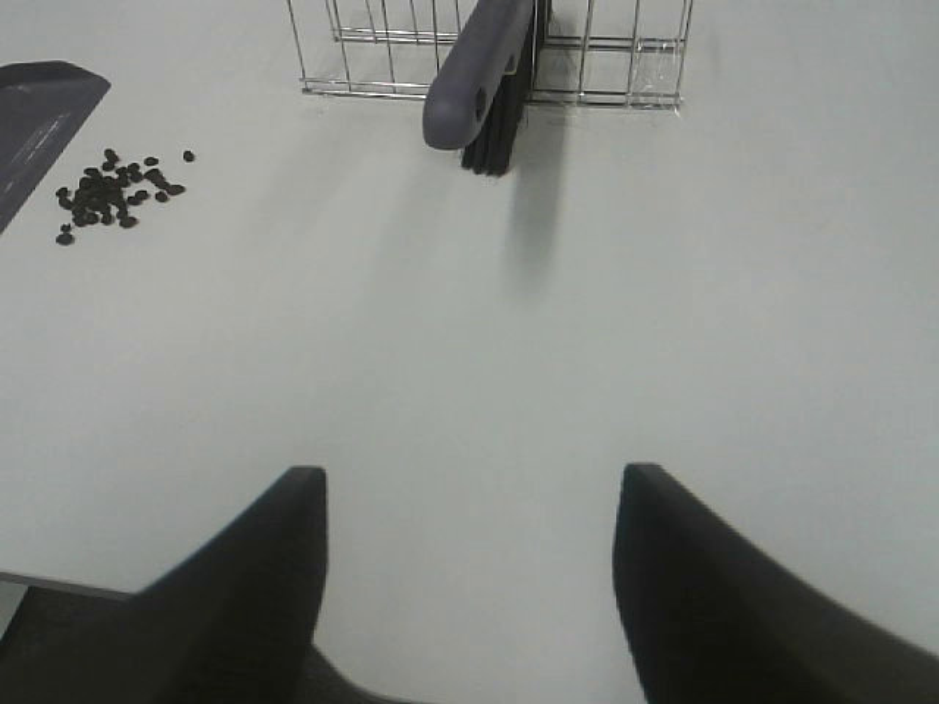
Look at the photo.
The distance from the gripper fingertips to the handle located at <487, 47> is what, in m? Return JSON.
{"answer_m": 0.321}

